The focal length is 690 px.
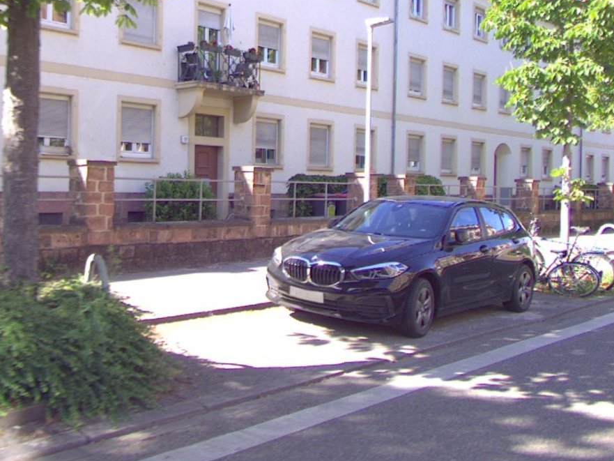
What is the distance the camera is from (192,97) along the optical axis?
18.6 meters

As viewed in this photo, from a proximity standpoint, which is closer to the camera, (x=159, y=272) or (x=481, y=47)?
(x=159, y=272)

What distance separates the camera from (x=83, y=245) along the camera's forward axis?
9.78 meters

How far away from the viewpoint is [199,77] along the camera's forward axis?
61.8 ft

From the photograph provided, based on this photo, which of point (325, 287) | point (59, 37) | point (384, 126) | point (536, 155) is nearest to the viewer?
point (325, 287)

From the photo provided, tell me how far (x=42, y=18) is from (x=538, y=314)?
7.21m

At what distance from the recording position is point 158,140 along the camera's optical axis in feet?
60.5

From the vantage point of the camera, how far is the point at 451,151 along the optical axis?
31.7 m

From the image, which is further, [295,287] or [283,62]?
[283,62]

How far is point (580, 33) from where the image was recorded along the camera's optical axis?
12.6 metres

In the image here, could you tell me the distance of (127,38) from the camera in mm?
17319

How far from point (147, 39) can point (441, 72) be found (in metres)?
15.7

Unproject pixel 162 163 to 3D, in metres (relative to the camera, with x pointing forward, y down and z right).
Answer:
(18.60, -1.74, -3.94)

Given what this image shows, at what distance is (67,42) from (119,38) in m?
1.62

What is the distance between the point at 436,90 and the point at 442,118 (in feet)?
3.87

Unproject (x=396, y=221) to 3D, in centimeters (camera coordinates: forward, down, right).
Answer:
(864, -11, 102)

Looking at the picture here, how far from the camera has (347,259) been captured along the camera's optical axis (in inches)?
296

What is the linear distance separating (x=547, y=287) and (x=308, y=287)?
18.2 feet

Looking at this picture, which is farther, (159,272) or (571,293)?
(571,293)

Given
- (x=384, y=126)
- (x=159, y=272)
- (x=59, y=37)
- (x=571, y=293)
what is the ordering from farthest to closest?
(x=384, y=126) > (x=59, y=37) > (x=571, y=293) > (x=159, y=272)

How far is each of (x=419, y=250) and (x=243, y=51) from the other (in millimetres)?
13834

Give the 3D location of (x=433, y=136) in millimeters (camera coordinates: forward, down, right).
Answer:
(30037, -3758, 5020)

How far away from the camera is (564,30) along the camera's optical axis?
1305cm
